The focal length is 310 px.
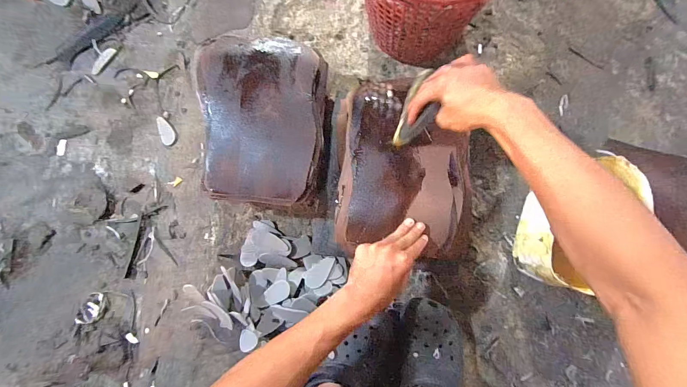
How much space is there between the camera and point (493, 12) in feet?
2.026

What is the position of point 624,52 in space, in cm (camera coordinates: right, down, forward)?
(52.9, -26.5, 58.5)

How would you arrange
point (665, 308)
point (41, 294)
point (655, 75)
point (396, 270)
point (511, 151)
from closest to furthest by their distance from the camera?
point (665, 308)
point (511, 151)
point (396, 270)
point (655, 75)
point (41, 294)

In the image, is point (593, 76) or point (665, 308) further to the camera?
point (593, 76)

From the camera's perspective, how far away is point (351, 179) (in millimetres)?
518

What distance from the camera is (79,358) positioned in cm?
61.8

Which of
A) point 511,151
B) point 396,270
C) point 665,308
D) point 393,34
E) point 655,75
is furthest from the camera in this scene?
point 655,75

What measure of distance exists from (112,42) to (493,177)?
884 millimetres

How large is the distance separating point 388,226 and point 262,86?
0.310m

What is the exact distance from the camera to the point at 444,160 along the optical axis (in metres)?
0.507

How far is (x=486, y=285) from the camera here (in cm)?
56.5

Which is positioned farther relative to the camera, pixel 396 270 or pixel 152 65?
pixel 152 65

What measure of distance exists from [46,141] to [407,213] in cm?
79.8

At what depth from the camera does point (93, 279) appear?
65.0 cm

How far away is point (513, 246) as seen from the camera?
0.551 metres

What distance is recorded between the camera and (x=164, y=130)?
2.246 feet

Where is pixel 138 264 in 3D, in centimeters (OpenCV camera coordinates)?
(-42.7, 14.8, 64.8)

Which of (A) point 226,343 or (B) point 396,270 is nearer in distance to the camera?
(B) point 396,270

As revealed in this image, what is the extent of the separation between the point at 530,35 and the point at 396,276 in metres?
0.541

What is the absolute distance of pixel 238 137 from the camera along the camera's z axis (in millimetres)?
508

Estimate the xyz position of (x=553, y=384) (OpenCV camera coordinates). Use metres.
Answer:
(0.364, 0.331, 0.539)

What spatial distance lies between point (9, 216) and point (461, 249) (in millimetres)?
939

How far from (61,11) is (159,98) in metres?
0.322
